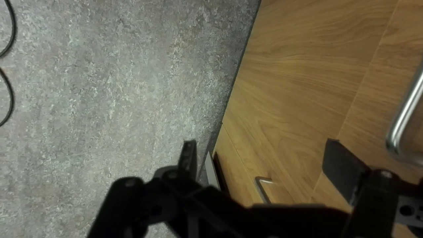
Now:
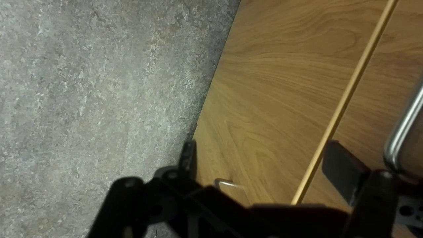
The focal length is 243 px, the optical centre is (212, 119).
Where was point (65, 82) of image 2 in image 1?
[95, 88]
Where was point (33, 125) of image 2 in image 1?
[67, 129]
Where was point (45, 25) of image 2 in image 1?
[75, 35]
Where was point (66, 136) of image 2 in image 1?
[98, 138]
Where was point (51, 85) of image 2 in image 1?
[82, 91]
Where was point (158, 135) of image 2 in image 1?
[183, 134]
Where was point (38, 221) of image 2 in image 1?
[75, 219]
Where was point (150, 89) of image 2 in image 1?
[175, 91]
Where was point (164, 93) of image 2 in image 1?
[188, 94]
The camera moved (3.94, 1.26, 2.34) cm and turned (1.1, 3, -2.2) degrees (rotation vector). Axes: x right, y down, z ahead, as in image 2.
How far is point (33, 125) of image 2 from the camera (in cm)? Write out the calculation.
In image 1: (67, 129)
Lens distortion: small
Without the rotation = (67, 129) rotated by (-1.1, -3, 2.2) degrees = (49, 128)
Parallax in x = 49 − 33 = 16 px
Pixels from centre = 49 − 212 = -163 px
Depth = (focal length × move right − pixels from centre × move ahead) ÷ parallax = (243 × 3.94 − (-163) × 2.34) ÷ 16 = (957.42 − (-381.42)) ÷ 16 = 1338.84 ÷ 16 = 83.7 cm
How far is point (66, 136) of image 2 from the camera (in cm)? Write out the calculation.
In image 1: (98, 138)
Lens distortion: small
Without the rotation = (98, 138) rotated by (-1.1, -3, 2.2) degrees = (81, 139)
Parallax in x = 81 − 66 = 15 px
Pixels from centre = 81 − 212 = -131 px
Depth = (focal length × move right − pixels from centre × move ahead) ÷ parallax = (243 × 3.94 − (-131) × 2.34) ÷ 15 = (957.42 − (-306.54)) ÷ 15 = 1263.96 ÷ 15 = 84.3 cm
